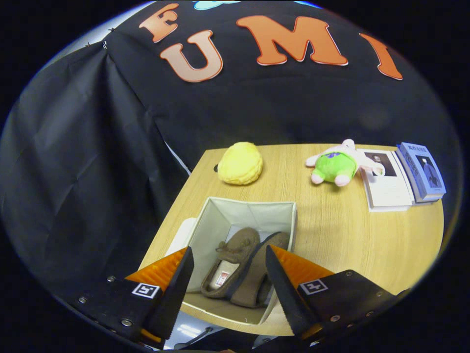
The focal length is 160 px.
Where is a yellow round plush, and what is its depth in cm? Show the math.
Position in the image: (241, 163)
Edges: (218, 163), (263, 163)
Apparent size = 263 - 218 = 45 px
Physical size ≈ 14.6 cm
Distance from the camera = focal length · physical size / apparent size = 160 · 14.6 / 45 = 51.9 cm
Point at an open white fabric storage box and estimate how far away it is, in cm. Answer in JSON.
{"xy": [248, 208], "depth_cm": 31.1}
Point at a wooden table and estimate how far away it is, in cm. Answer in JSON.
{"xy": [351, 235], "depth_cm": 28.8}
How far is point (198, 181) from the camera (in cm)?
66.3
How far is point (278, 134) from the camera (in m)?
0.67
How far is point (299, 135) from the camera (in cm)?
62.4
